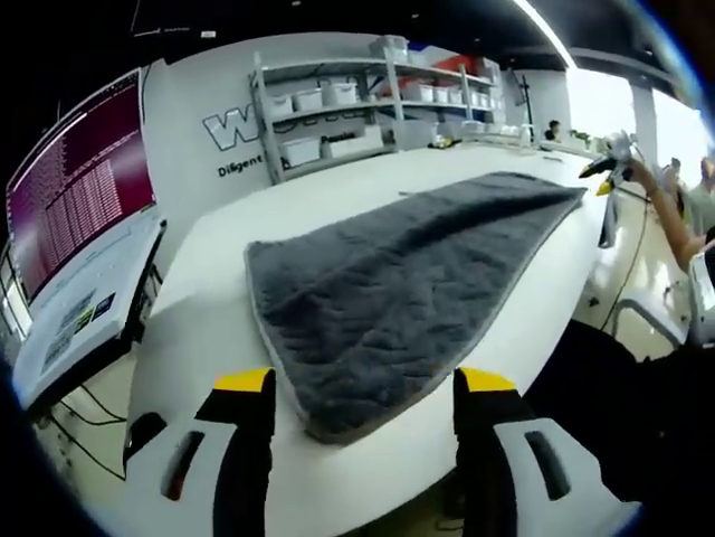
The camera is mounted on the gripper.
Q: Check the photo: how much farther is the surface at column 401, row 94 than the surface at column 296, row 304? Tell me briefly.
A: Roughly 246.6 cm farther from the camera.
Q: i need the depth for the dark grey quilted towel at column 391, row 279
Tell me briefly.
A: Roughly 24.2 cm from the viewpoint.
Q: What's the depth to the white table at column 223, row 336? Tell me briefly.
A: Estimated at 21.7 cm.
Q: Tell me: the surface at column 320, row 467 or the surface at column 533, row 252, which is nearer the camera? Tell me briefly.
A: Going with the surface at column 320, row 467.
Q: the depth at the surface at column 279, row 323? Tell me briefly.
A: Around 20.8 cm.
